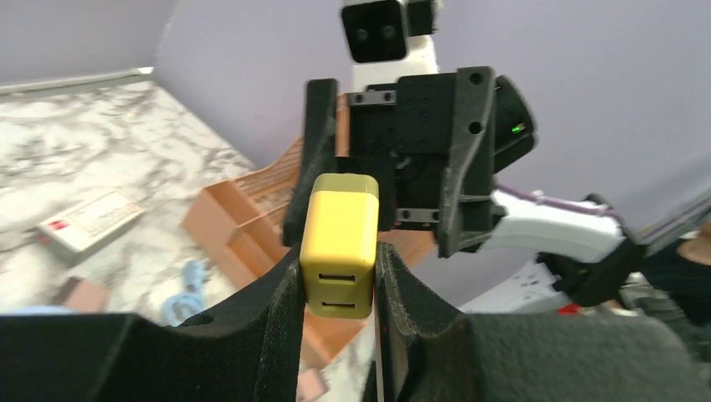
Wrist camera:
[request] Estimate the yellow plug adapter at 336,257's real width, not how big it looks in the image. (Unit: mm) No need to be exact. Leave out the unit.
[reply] 25
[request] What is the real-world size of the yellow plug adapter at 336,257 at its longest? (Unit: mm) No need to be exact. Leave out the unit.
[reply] 55
